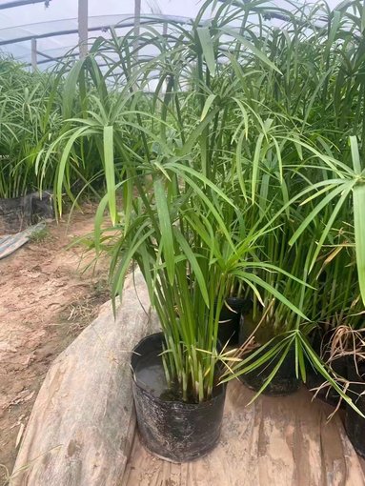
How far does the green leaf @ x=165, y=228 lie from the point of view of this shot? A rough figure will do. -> About 3ft
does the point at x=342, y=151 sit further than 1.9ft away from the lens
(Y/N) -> Y
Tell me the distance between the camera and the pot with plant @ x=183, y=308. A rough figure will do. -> About 4ft
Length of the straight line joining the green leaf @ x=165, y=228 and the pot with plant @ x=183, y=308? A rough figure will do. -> About 1ft
